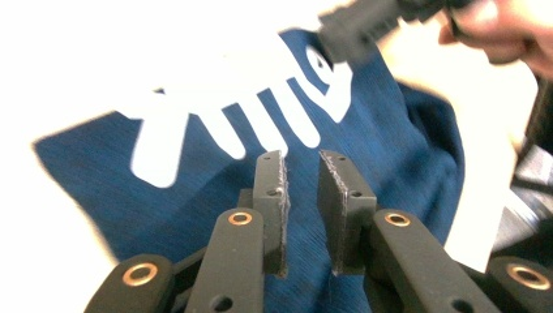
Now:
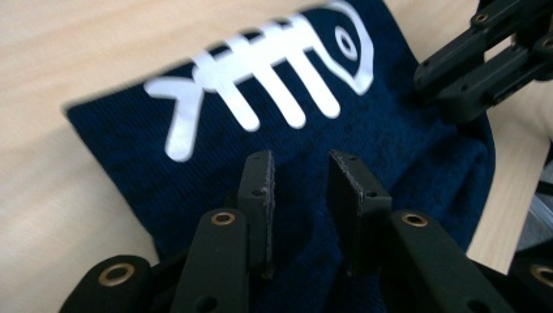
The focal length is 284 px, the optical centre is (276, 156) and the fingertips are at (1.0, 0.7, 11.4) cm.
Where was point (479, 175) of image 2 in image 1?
[448, 188]
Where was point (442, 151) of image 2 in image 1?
[413, 169]
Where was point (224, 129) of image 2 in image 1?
[208, 155]
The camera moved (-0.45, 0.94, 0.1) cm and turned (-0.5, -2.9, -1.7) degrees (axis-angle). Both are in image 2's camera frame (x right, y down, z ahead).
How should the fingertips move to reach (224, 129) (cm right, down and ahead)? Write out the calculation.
Same point in image 1: (208, 155)
Lens distortion: small
Corrected for the turn = (208, 155) rotated by (0.5, 2.9, 1.7) degrees = (223, 151)
Parallax in y = 151 - 129 = 22 px
Pixels from centre = 151 - 156 = -5 px
Depth = (focal length * move down - pixels from centre * move ahead) / parallax = (284 * 0.94 - (-5) * 0.1) / 22 = (266.96 - (-0.5)) / 22 = 267.46 / 22 = 12.2 cm
Right of the camera = (x - centre x) * depth / focal length = (224 - 276) * 12.2 / 284 = -2.2 cm
Down from the camera = (y - centre y) * depth / focal length = (129 - 156) * 12.2 / 284 = -1.2 cm
Offset = (right, down, depth) - fingertips = (-2.2, -1.2, 12.2) - (1.0, 0.7, 11.4) = (-3.2, -1.9, 0.8) cm
Would closing now pinch that exact spot? maybe
